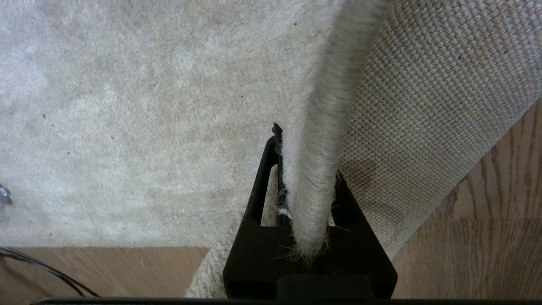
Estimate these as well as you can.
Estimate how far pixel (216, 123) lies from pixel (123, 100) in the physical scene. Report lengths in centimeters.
10.9

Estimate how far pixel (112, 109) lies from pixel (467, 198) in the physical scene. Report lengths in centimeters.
43.3

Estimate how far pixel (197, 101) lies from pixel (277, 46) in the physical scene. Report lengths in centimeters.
10.3

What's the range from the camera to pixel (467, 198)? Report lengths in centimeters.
33.7

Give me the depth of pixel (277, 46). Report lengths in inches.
9.5

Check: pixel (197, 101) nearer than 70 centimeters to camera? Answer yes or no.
yes

